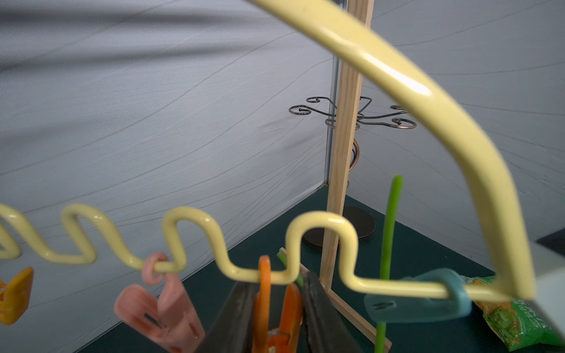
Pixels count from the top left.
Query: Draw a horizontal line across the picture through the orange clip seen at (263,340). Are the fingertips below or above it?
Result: Above.
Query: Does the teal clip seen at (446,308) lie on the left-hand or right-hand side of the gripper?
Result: Right.
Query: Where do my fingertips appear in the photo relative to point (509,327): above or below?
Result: Above.
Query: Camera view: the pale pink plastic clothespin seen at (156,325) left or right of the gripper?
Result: Left.
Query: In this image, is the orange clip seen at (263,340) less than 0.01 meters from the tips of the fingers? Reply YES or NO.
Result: NO.
